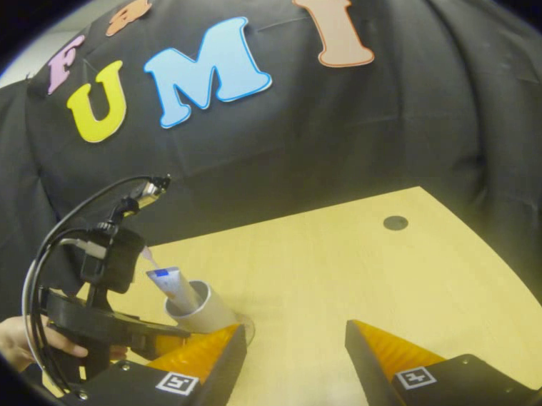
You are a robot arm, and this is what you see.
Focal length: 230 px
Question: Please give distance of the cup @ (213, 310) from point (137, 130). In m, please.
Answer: Approx. 0.667 m

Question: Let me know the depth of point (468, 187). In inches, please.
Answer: Approx. 19.5 in

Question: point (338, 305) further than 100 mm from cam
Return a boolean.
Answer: True

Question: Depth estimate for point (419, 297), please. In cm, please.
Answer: Approx. 24.9 cm

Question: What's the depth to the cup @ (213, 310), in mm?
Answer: Approx. 265 mm

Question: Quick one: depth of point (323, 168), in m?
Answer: Approx. 0.580 m

